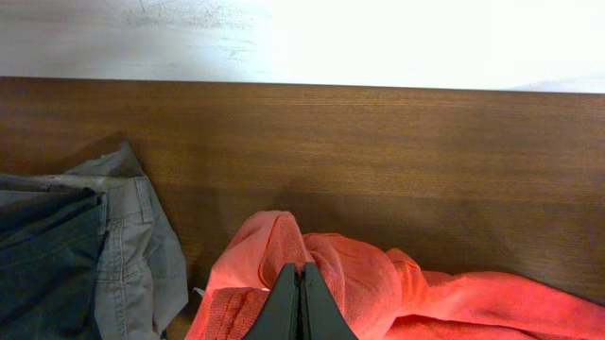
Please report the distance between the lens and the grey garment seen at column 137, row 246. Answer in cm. 31.4 cm
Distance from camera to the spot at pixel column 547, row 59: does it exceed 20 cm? Yep
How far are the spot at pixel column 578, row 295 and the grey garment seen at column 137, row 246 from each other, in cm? 49.0 cm
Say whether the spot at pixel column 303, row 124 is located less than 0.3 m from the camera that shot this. Nope
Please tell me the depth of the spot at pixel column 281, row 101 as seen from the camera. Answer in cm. 42.2 cm
